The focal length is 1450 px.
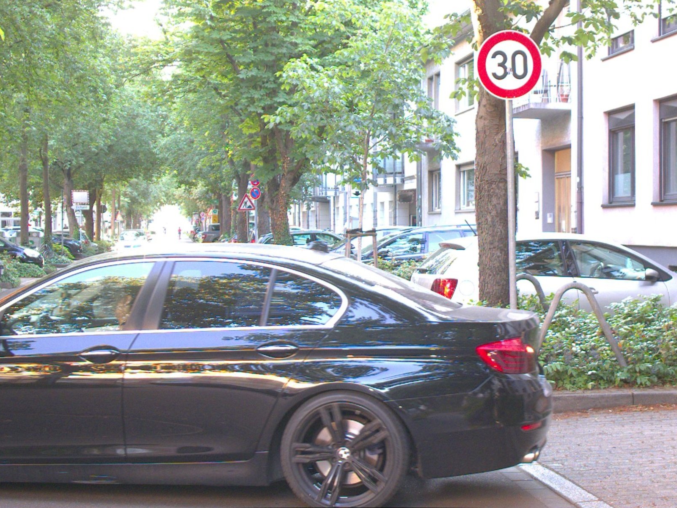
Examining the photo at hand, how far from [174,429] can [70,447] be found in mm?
611

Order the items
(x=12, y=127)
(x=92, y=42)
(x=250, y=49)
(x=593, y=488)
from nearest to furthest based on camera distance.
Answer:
(x=593, y=488) < (x=92, y=42) < (x=250, y=49) < (x=12, y=127)

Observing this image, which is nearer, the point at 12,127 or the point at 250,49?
the point at 250,49

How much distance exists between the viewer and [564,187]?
35394 mm

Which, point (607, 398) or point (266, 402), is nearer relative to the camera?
point (266, 402)

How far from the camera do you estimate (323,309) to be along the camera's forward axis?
8065mm

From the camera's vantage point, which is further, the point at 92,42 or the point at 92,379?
the point at 92,42

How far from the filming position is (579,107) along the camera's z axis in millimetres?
32362

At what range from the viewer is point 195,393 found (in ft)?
25.4

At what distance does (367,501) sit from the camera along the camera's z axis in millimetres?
7643

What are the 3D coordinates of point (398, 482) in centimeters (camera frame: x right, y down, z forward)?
(31, 118, 756)

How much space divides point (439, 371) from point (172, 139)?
238ft

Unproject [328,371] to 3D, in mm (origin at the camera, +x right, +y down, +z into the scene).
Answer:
(-54, 613, 7605)

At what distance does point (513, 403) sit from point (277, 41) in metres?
30.0

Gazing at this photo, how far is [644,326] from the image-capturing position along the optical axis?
13660mm

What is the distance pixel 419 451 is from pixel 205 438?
1138 mm

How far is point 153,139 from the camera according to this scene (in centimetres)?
7774

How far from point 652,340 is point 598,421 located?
1727 mm

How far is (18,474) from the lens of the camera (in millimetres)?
7929

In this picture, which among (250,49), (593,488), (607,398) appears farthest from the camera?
(250,49)

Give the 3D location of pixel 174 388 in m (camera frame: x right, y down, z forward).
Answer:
(-0.87, 0.71, 7.72)

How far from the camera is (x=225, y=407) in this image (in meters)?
7.73

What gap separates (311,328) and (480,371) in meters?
1.92
